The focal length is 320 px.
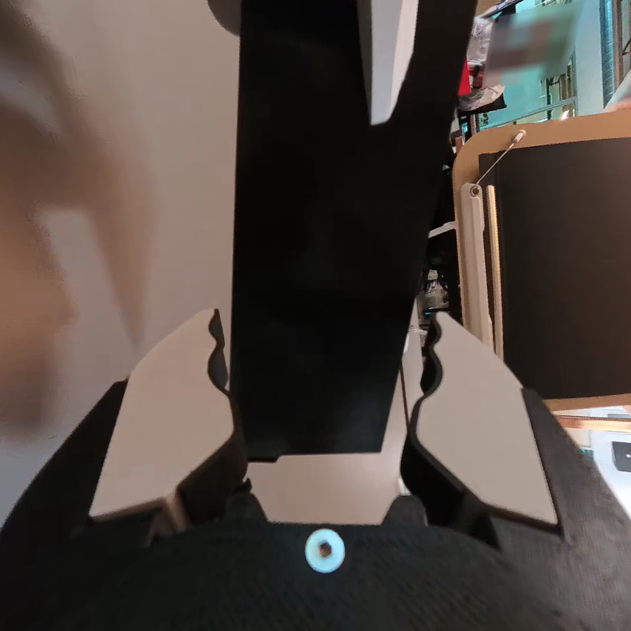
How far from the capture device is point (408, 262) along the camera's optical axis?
12.4cm

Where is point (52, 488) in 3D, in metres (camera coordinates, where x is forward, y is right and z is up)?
(0.063, -0.050, -0.033)

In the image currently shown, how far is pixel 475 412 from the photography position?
3.09 inches

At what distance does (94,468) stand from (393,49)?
5.11 inches

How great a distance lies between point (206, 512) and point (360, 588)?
1.51 inches

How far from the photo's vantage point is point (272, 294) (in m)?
0.125

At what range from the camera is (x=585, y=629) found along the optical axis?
43mm

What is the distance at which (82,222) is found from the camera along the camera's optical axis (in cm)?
14.6

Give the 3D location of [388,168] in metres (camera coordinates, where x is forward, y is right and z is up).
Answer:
(0.115, 0.026, 0.051)

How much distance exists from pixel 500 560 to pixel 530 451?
2.9 cm

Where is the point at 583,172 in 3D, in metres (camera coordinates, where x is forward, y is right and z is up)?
(0.356, 0.301, 0.158)

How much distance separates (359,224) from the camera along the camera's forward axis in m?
0.119

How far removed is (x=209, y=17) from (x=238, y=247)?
20.6cm

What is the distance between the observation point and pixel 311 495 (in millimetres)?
278

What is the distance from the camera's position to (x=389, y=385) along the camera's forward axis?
140 millimetres

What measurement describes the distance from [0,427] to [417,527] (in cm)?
14.3

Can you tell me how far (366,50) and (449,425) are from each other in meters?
0.109

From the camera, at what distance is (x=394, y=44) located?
9.4cm
